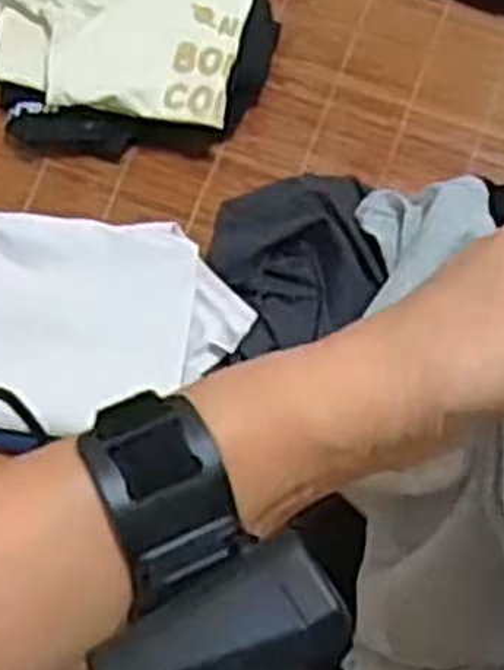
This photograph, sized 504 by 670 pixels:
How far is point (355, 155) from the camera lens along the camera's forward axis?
3.229 ft

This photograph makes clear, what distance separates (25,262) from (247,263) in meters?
0.180

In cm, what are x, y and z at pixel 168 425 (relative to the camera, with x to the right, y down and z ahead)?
(-2.4, 2.7, 31.9)

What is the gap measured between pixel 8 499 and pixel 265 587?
0.264 ft

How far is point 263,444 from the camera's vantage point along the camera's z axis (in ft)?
1.056

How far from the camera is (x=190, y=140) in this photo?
95.0 cm

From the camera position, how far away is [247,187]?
97.1 cm

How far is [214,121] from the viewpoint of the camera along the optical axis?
3.056 feet

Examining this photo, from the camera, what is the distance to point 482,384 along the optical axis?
32.4 centimetres

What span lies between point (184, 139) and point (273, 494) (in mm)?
659

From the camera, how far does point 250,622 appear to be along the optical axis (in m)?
0.299

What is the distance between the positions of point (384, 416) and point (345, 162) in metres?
0.679

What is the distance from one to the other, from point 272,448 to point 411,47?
772 millimetres

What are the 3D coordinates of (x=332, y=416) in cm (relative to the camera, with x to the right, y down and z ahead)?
(2.4, 2.4, 32.2)

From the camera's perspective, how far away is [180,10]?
37.65 inches

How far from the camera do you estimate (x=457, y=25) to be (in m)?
1.027

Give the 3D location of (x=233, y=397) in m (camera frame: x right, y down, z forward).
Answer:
(-0.006, 0.019, 0.328)

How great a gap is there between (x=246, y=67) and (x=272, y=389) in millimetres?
673
